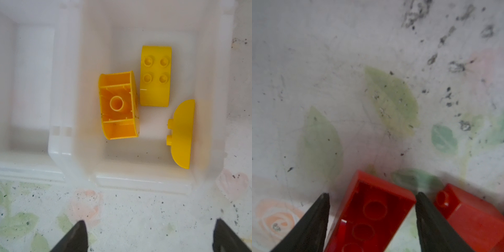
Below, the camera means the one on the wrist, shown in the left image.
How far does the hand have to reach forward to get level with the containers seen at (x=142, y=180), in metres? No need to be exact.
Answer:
Estimated 0.07 m.
